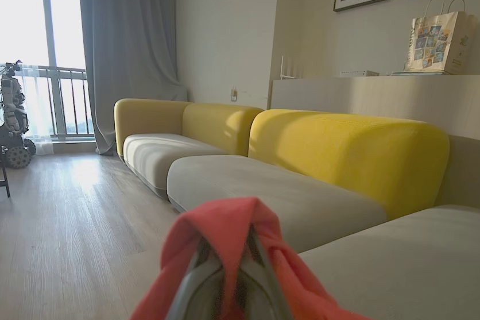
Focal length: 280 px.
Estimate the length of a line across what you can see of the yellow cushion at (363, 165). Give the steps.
Real span: about 110.3 cm
Opposite edges: (248, 152), (443, 174)
Apparent span = sqrt((443 - 248)^2 + (174 - 152)^2) = 196 px
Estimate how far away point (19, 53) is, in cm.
292.9
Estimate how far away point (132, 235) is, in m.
1.48
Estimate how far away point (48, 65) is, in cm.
312.8
